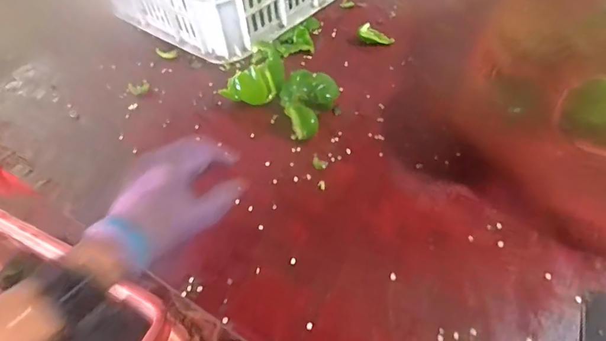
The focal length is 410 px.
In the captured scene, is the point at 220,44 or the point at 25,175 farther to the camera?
the point at 220,44

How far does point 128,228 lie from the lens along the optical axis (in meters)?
0.298

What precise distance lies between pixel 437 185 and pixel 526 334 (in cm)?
16.5

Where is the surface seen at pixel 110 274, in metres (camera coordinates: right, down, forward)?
(-0.131, 0.071, 0.280)

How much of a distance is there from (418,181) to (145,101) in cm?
39.4

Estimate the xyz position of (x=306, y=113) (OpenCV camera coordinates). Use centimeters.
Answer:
(0.4, -6.8, 49.3)

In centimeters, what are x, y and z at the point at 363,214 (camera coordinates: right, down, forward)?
(6.3, 4.5, 42.6)

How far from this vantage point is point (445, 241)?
0.397m

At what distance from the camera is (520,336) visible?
0.336 meters

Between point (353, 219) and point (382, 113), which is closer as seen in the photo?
point (353, 219)

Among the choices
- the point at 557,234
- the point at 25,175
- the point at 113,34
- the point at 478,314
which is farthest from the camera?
the point at 113,34

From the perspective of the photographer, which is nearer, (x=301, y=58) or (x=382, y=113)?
(x=382, y=113)

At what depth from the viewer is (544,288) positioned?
0.360m

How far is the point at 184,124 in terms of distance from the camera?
542 mm

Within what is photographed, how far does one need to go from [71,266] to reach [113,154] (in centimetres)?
27.6

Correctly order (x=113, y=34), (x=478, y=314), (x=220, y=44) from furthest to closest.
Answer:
1. (x=113, y=34)
2. (x=220, y=44)
3. (x=478, y=314)

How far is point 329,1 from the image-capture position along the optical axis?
74.1 centimetres

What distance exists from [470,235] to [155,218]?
29.1cm

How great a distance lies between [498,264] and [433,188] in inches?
3.97

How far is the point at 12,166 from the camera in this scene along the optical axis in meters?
0.531

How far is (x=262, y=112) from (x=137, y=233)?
28.6cm

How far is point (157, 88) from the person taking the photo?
0.608 m

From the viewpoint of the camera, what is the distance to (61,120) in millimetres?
581
